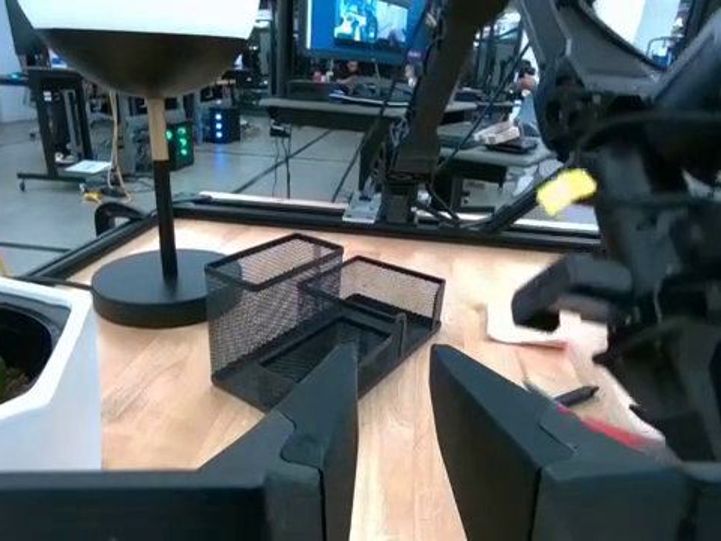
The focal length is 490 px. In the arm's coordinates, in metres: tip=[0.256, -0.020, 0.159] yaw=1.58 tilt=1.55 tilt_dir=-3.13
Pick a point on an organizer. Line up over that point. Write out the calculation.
Organizer: at (299, 302)
Going straight down, the gripper lands: below the image
Offset right in the image ≈ -0.043 m
Offset up in the image ≈ 0.282 m
Image right, in the arm's axes = (cos(yaw), sin(yaw)) = (cos(1.58), sin(1.58)) = (-0.009, 1.000)
Image up, in the arm's axes = (-sin(yaw), cos(yaw)) = (-1.000, -0.009)
Move = offset right × image right + offset up × image up = -0.043 × (-0.009, 1.000) + 0.282 × (-1.000, -0.009) = (-0.282, -0.046) m
Target = tip + move = (0.256, -0.020) + (-0.282, -0.046) = (-0.026, -0.066) m
Distance to move = √((-0.282)² + (-0.046)²) = 0.286 m
Lined up to begin with (within 0.02 m)? 0.286 ≥ 0.02, so no
